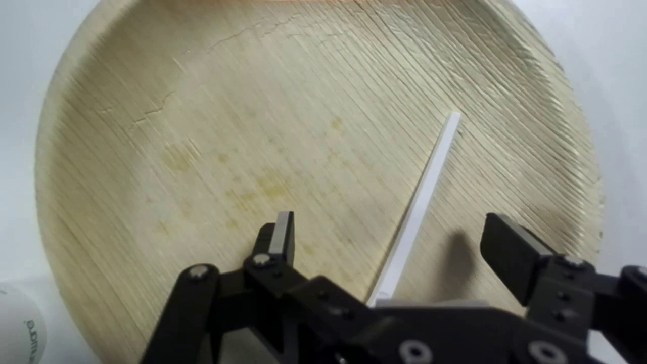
Prompt: Compute the depth of the point at 30,33 in camera coordinates. In cm, please. A rough figure will do.
Response: roughly 19cm

Prompt: From this vantage point, how far off is the white cup at 20,323 in cm? A rough figure will do.
Response: roughly 18cm

Prompt: Distance of the thin white stick-like handle at 422,202 from the lens in cm? A rough figure will do.
Response: roughly 18cm

Prompt: Give me the depth of the point at 196,95. In cm, please. A rough figure will do.
Response: roughly 18cm

Prompt: Depth to the point at 100,92, please. In cm, please. A rough figure will do.
Response: roughly 17cm

Prompt: Could you estimate how far the point at 103,136 is from the camera in cm? A rough figure will do.
Response: roughly 17cm

Prompt: Along the viewing direction, how far away is the point at 126,257 in cm? A rough figure will do.
Response: roughly 18cm

Prompt: What's the spatial distance between the white cup at 20,323 and the thin white stick-like handle at 422,202 in cm? A rough figure will do.
Response: roughly 21cm

